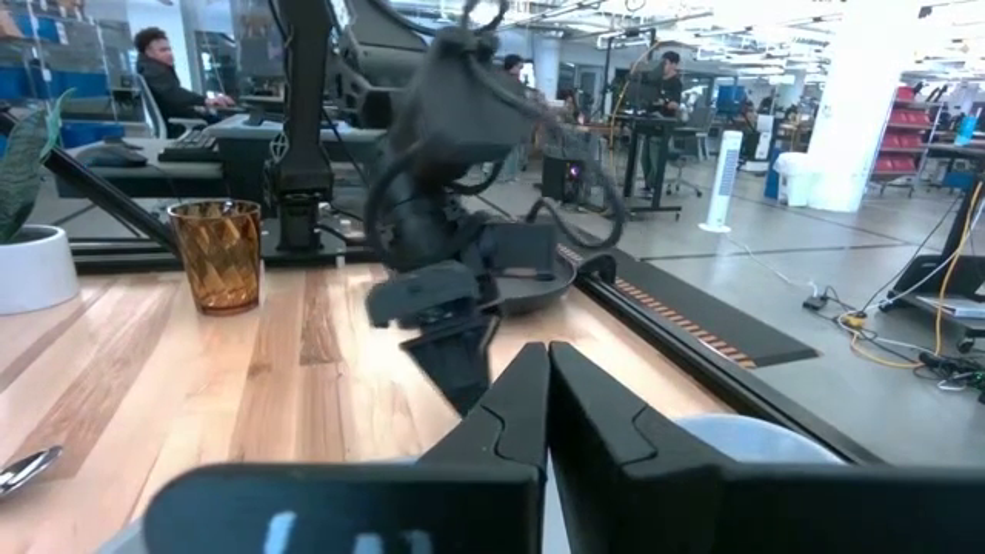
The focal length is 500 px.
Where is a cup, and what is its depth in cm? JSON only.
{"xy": [217, 223], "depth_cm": 50.6}
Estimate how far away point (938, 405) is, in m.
1.983
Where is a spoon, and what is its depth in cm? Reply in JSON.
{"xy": [28, 467], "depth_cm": 30.1}
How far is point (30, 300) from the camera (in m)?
0.526
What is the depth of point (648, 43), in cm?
482.4
